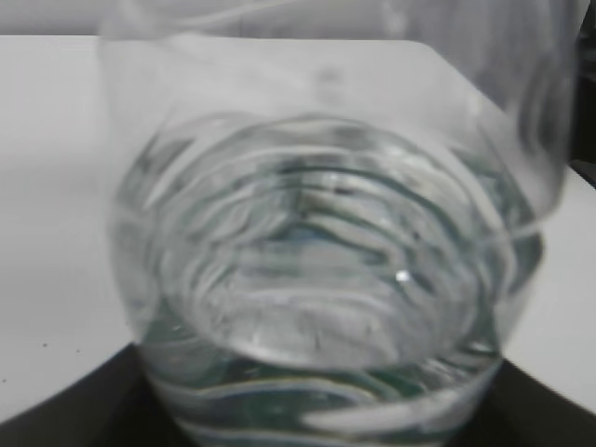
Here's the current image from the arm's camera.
Of the two, pixel (x=104, y=414) and pixel (x=65, y=188), the farther is pixel (x=65, y=188).
Measured from the camera, the farther of pixel (x=14, y=101) and pixel (x=20, y=410) is pixel (x=14, y=101).
In this image, the depth of pixel (x=62, y=227) is roughly twenty-one centimetres.
